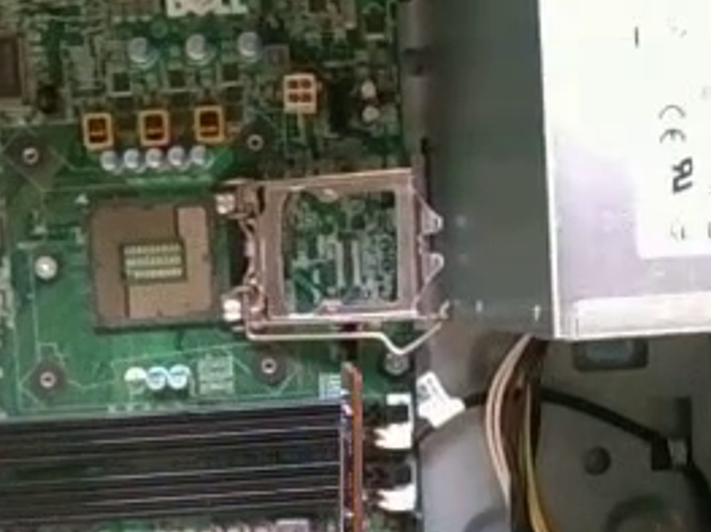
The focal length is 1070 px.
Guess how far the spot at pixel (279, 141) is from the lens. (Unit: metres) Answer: Around 0.361 meters.
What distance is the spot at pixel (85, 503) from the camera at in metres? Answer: Around 0.348 meters.
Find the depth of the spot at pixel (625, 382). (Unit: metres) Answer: Around 0.380 meters.
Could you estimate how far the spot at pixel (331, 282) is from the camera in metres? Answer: Around 0.361 meters.
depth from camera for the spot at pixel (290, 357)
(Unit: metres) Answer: Around 0.360 meters.
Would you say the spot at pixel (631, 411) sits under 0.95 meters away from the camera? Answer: Yes.
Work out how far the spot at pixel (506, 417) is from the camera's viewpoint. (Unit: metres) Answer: Around 0.361 meters.
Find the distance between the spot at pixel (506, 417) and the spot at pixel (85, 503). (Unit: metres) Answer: Around 0.145 meters.
